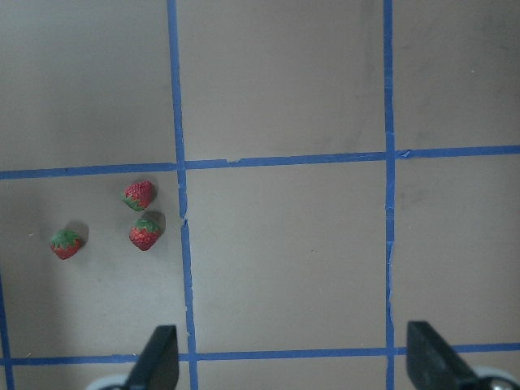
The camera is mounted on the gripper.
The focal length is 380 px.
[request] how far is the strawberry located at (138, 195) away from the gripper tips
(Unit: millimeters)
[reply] 303 millimeters
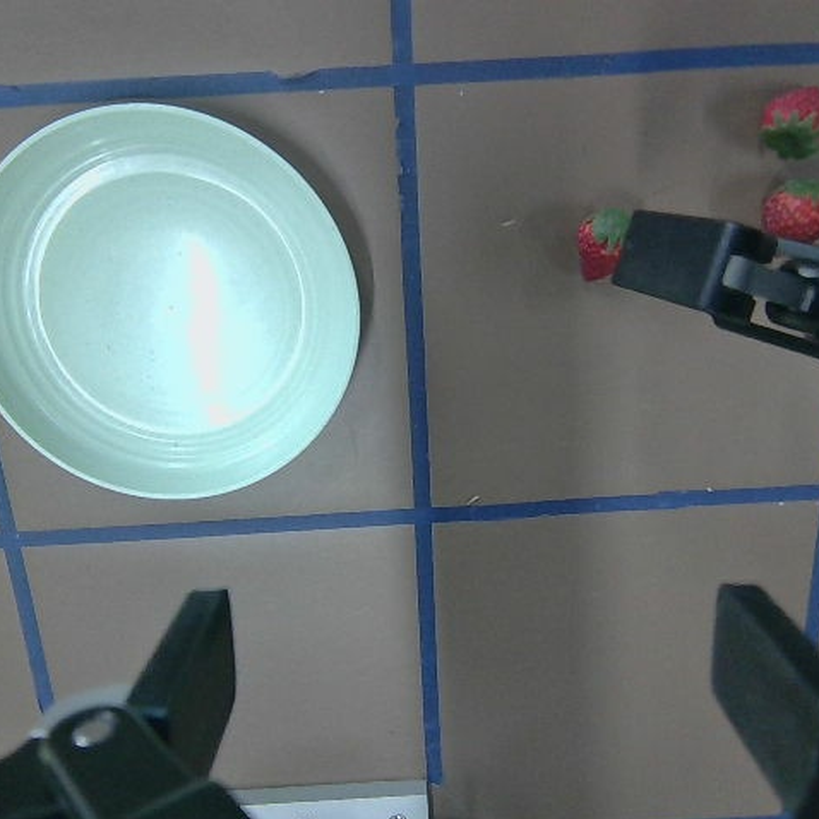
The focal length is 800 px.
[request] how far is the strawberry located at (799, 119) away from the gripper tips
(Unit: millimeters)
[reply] 323 millimeters
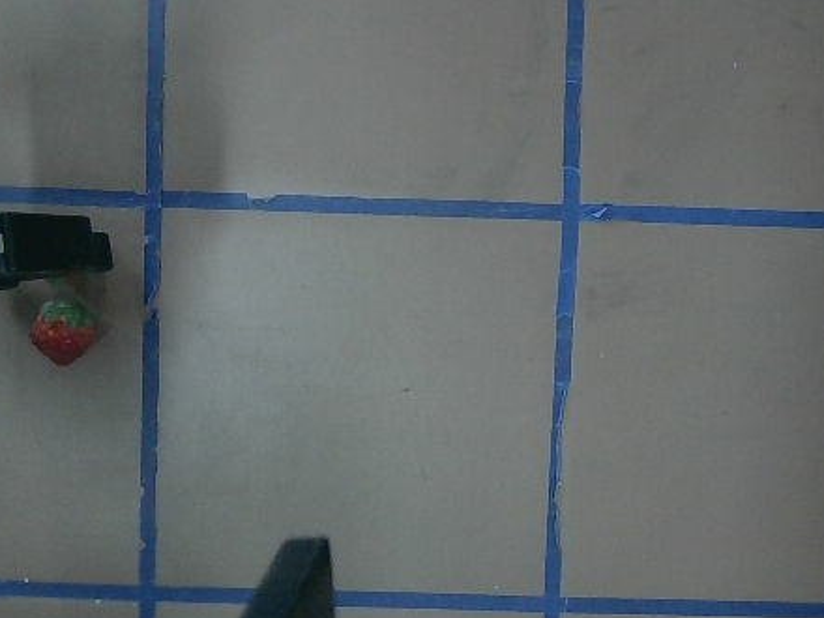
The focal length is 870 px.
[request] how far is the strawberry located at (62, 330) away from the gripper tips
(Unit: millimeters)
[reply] 417 millimeters
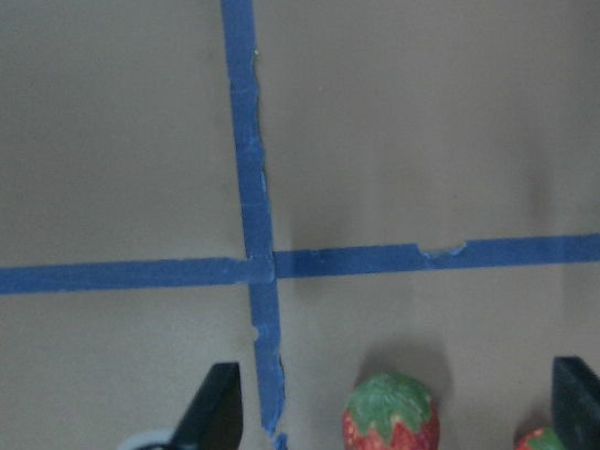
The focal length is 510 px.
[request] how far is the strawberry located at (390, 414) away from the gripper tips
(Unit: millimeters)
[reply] 14 millimeters
